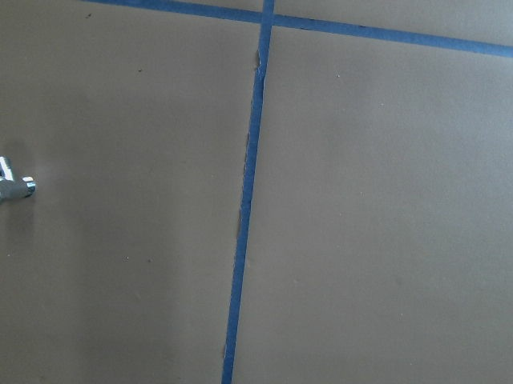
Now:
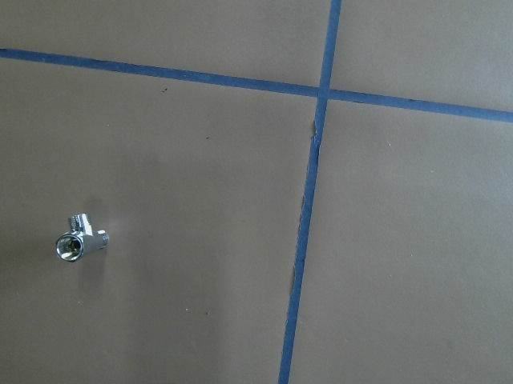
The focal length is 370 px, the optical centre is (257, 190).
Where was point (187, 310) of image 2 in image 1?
[128, 258]
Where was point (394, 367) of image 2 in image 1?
[344, 305]
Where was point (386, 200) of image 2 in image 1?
[335, 136]
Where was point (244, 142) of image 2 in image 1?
[181, 74]
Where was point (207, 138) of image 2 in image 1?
[139, 70]
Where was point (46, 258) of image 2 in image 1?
out of view
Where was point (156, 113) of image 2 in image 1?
[80, 42]
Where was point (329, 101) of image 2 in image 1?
[274, 27]
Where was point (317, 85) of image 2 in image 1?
[260, 9]
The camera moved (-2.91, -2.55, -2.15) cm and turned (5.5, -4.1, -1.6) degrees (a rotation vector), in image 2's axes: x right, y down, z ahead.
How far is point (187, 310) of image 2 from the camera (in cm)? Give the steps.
Match in image 1: (128, 258)
Lens distortion: small
Corrected for the turn = (128, 258) rotated by (-5.5, 4.1, 1.6) degrees = (152, 290)
Disparity in x = 152 - 187 = -35 px
Pixels from centre = 152 - 257 = -105 px
Depth = (focal length * move right - pixels from centre * move ahead) / disparity = (370 * (-2.91) - (-105) * (-2.15)) / (-35) = (-1076.7 - 225.75) / (-35) = -1302.45 / (-35) = 37.2 cm
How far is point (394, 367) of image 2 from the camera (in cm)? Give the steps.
Match in image 1: (344, 305)
Lens distortion: small
Corrected for the turn = (344, 305) rotated by (-5.5, 4.1, 1.6) degrees = (372, 351)
Disparity in x = 372 - 394 = -22 px
Pixels from centre = 372 - 257 = 115 px
Depth = (focal length * move right - pixels from centre * move ahead) / disparity = (370 * (-2.91) - 115 * (-2.15)) / (-22) = (-1076.7 - (-247.25)) / (-22) = -829.45 / (-22) = 37.7 cm
